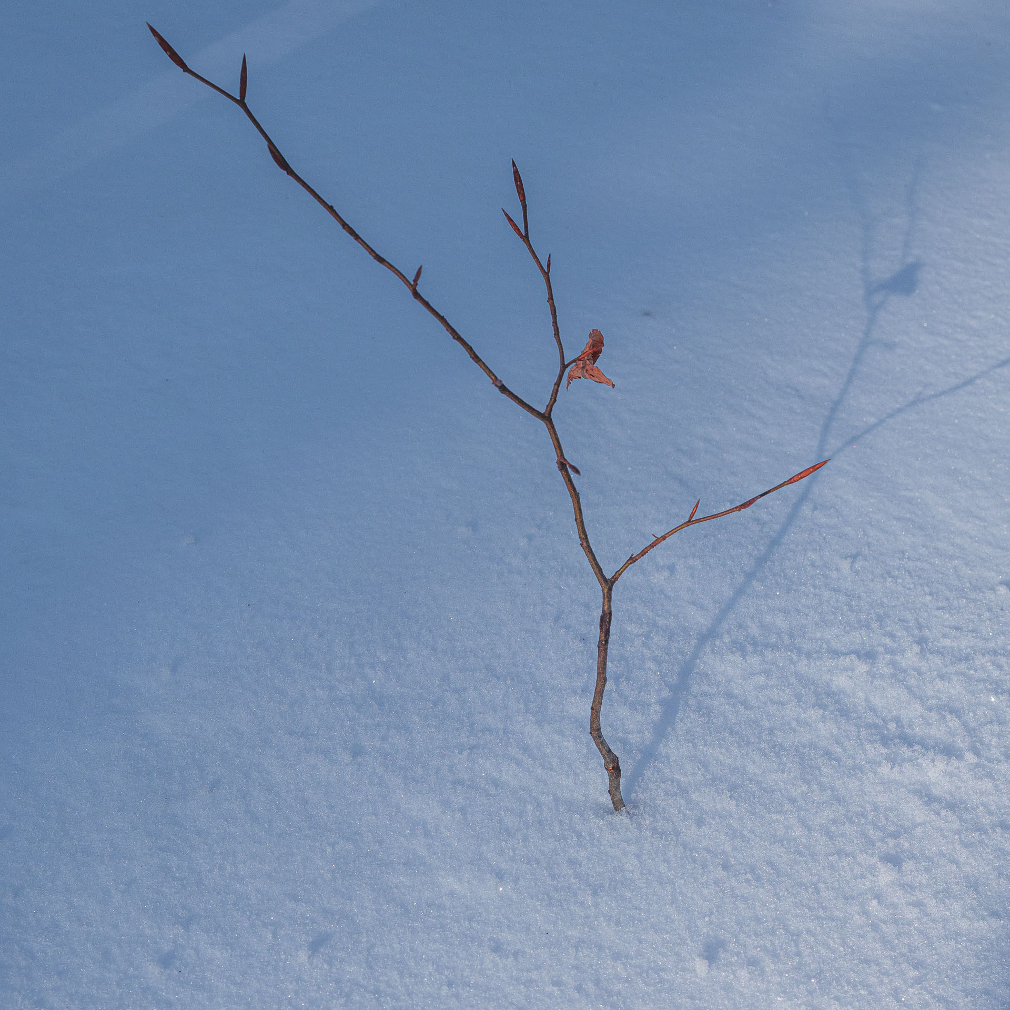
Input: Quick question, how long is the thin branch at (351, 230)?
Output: 7.7 in
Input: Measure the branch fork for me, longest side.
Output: 14.0 in
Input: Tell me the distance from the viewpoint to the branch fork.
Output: 16.1 in
